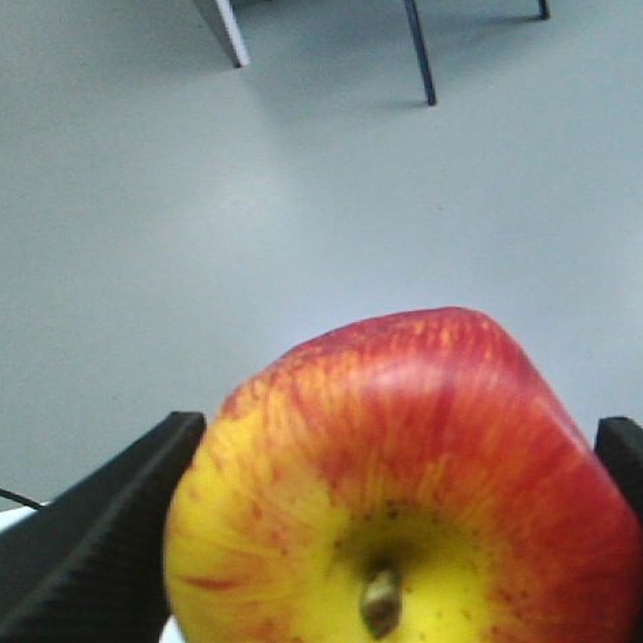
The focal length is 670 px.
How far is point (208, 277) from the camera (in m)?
1.300
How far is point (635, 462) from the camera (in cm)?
10.2
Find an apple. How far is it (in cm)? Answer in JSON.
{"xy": [396, 487], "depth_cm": 9.5}
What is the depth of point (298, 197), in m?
1.364
